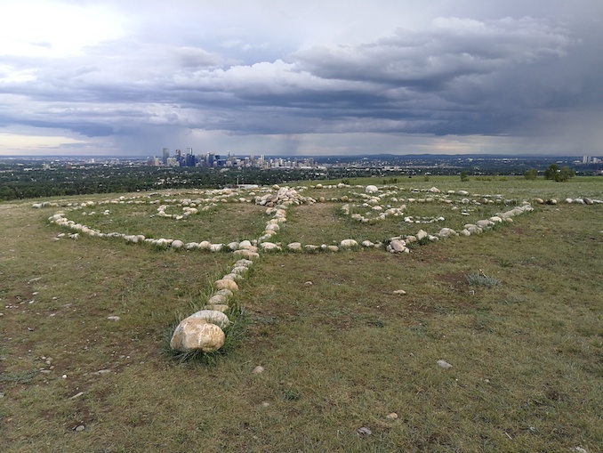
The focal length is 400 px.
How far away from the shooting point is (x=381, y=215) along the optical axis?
16547 millimetres

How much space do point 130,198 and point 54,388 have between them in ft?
65.6

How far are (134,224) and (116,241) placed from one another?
2.87 metres

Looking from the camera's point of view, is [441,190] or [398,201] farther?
[441,190]

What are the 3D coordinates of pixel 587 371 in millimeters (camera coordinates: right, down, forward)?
(3941, 1998, 5527)

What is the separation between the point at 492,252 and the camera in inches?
463

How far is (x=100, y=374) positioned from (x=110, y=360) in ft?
1.36

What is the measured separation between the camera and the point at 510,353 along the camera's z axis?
602cm

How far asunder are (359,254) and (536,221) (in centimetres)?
846

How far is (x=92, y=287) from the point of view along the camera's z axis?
9.25 metres

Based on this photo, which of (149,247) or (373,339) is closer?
(373,339)

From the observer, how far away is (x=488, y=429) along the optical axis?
174 inches

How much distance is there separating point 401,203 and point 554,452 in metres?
16.9

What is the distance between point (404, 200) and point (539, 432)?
17.2 m

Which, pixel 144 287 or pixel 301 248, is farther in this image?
pixel 301 248

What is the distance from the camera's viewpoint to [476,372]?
218 inches

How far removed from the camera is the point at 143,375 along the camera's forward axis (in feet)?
18.3

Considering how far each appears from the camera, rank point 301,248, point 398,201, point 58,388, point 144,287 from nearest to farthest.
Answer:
point 58,388 → point 144,287 → point 301,248 → point 398,201

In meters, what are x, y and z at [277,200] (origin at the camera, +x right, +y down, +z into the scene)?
(-1.18, -1.29, 20.06)

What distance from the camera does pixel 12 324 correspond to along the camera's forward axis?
7.32 m

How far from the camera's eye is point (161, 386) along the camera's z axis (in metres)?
5.31

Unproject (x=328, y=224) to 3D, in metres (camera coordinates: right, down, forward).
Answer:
(1.08, -0.07, 15.90)

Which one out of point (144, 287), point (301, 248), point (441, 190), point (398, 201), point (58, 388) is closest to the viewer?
point (58, 388)
